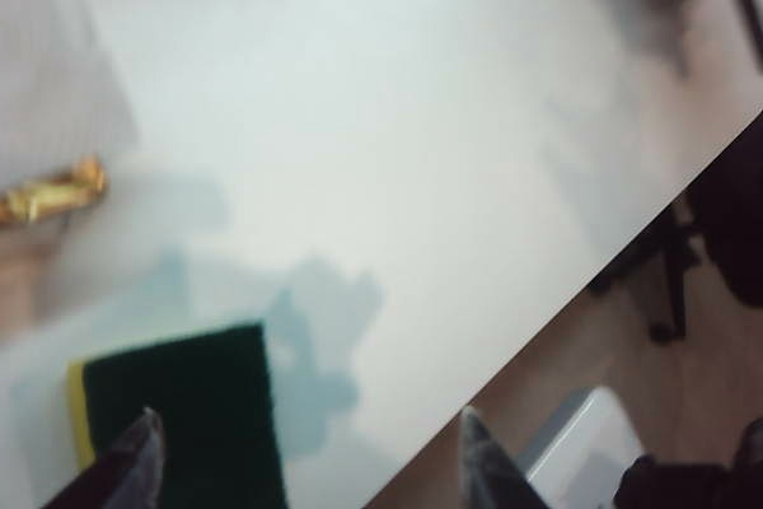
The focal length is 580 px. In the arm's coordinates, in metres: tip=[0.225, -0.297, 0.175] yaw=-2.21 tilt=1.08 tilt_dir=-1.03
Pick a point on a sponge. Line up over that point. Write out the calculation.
Sponge: at (205, 382)
Going straight down, the gripper lands at: (89, 458)
Error right in the image ≈ 0.030 m
Error up in the image ≈ 0.026 m
Image right, in the arm's axes = (cos(yaw), sin(yaw)) = (cos(-2.21), sin(-2.21)) = (-0.597, -0.803)
Image up, in the arm's axes = (-sin(yaw), cos(yaw)) = (0.803, -0.597)
Move = error right × image right + error up × image up = 0.030 × (-0.597, -0.803) + 0.026 × (0.803, -0.597) = (0.003, -0.040) m
Target = tip + move = (0.225, -0.297) + (0.003, -0.040) = (0.228, -0.337) m
Distance to move = √(0.003² + (-0.040)²) = 0.040 m
Lined up before the move (within 0.02 m)? 0.040 ≥ 0.02, so no
